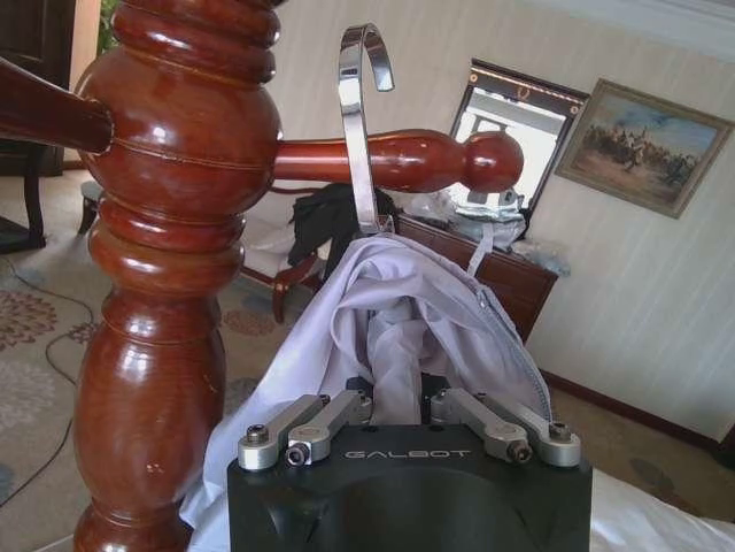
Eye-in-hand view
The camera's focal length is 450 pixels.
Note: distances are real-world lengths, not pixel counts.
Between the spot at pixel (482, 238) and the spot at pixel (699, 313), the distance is 5.3 ft.
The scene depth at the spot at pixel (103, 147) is 0.6 ft.
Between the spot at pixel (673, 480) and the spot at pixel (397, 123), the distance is 9.4 ft.
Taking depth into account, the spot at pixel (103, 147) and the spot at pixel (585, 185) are 10.6 ft apart.
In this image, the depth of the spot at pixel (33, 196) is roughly 8.9 ft.
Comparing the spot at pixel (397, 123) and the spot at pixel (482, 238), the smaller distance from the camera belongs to the spot at pixel (482, 238).
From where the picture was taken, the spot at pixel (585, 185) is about 9.8 ft away.
